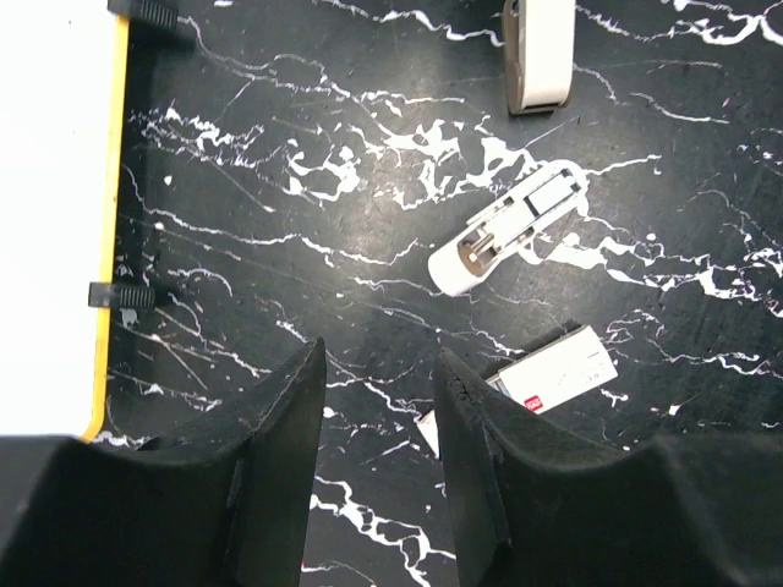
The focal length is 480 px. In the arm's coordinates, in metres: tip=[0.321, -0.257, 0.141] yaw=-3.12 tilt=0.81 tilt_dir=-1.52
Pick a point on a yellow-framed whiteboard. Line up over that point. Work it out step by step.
Yellow-framed whiteboard: at (49, 184)
Spot straight below the gripper: (387, 316)
Gap right in the picture ≈ -0.166 m
Gap up in the picture ≈ 0.069 m
Picture right, in the arm's axes = (cos(yaw), sin(yaw)) = (cos(-3.12), sin(-3.12)) = (-1.000, -0.022)
Picture up, in the arm's axes = (-sin(yaw), cos(yaw)) = (0.022, -1.000)
Move = gap right · picture right + gap up · picture up = -0.166 · (-1.000, -0.022) + 0.069 · (0.022, -1.000) = (0.168, -0.065) m
New position = tip + move = (0.321, -0.257) + (0.168, -0.065) = (0.489, -0.322) m
Length of the move = √(0.168² + (-0.065)²) = 0.180 m
Lined up to begin with (within 0.02 m)? 0.180 ≥ 0.02, so no
